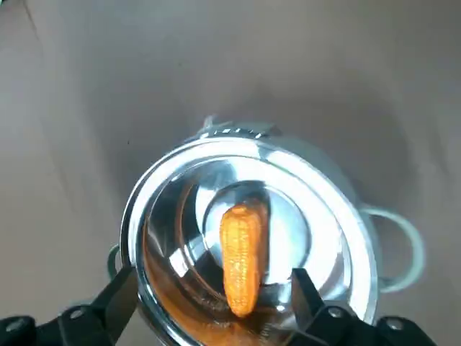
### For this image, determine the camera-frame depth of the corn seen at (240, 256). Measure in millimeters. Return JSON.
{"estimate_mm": 294}

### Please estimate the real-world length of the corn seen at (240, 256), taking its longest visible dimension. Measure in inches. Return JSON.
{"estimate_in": 5.1}

